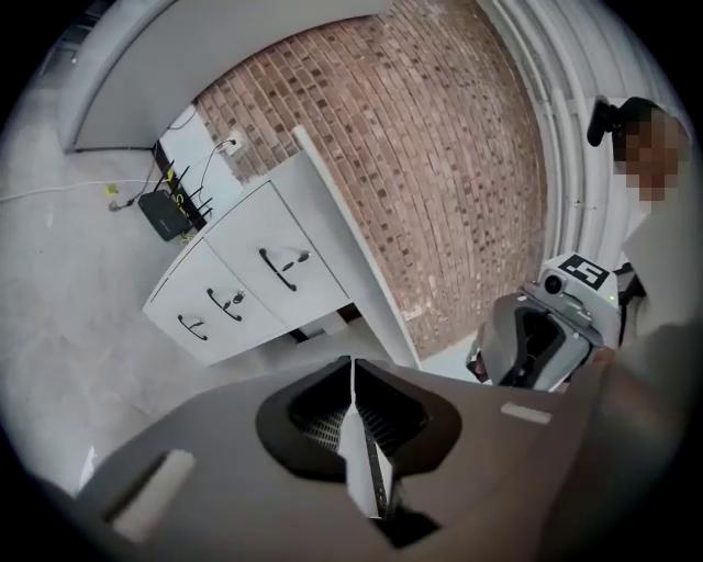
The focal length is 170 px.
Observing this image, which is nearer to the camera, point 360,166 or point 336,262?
point 336,262

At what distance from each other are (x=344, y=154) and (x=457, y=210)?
76.6 centimetres

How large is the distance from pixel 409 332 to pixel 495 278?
95.2 centimetres

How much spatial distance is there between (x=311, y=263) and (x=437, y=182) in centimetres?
92.7

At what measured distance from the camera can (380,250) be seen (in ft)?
3.266

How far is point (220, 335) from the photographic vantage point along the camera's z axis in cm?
41.2

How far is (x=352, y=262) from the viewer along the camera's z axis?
349mm

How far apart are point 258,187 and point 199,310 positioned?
374 mm

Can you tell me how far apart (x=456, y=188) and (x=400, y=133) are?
469 mm

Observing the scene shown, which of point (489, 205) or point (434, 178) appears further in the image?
point (489, 205)

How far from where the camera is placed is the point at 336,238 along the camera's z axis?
31.8cm

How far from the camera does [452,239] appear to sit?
1014mm

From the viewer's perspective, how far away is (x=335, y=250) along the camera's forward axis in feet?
1.082

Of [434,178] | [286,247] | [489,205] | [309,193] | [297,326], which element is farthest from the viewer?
[489,205]

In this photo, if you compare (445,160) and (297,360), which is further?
(297,360)

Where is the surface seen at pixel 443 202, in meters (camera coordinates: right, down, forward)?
(0.553, -0.466, 0.887)

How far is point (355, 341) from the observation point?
95.4cm

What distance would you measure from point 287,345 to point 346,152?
122.7 centimetres

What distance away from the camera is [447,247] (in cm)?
103.9

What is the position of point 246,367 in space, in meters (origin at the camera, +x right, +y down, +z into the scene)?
(-0.525, 0.440, 0.682)

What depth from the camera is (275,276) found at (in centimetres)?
34.0

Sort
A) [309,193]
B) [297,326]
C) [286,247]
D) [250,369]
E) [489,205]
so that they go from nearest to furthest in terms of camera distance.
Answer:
[309,193], [286,247], [297,326], [250,369], [489,205]

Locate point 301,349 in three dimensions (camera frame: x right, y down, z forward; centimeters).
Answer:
(-36.2, 50.4, 109.4)
